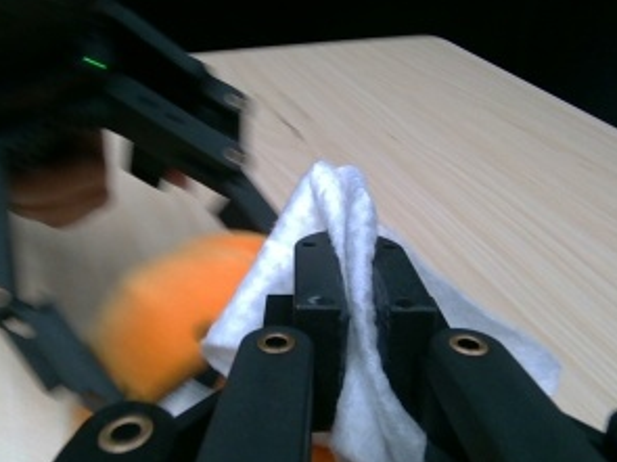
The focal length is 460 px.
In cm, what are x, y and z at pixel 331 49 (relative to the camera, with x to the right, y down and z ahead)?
(2.8, -22.7, 56.9)

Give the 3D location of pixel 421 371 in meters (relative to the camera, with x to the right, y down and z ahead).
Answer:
(0.018, 0.023, 0.073)

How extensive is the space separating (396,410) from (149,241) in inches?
9.05

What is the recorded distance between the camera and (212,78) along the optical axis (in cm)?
15.8

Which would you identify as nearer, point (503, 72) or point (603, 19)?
point (503, 72)

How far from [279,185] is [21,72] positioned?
8.63 inches

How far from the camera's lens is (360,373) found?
80 mm

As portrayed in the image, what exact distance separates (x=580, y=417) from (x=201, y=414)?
223mm

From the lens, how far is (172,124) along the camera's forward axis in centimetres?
14.6

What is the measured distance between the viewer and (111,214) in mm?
289

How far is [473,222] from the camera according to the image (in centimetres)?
32.9

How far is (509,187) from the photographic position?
1.215 feet

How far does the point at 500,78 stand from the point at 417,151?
0.244m

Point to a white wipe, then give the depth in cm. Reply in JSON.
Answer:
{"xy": [348, 208], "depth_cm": 11.0}

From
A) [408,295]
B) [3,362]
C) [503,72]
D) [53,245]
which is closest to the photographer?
[408,295]

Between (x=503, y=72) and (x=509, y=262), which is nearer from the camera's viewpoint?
(x=509, y=262)

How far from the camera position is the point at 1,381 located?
0.197m

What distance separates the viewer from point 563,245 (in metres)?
0.320
